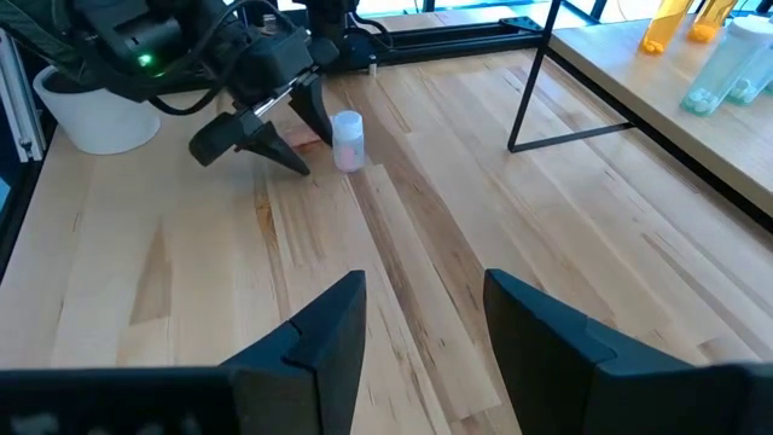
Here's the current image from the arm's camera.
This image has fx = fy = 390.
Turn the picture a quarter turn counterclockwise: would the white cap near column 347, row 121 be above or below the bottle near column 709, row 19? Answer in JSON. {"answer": "below"}
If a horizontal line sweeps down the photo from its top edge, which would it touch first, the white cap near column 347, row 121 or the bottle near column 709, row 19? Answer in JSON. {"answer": "the bottle"}
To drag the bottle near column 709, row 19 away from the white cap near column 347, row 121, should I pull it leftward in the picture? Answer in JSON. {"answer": "no"}
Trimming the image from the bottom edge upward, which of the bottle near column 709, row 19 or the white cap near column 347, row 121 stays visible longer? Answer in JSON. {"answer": "the bottle"}
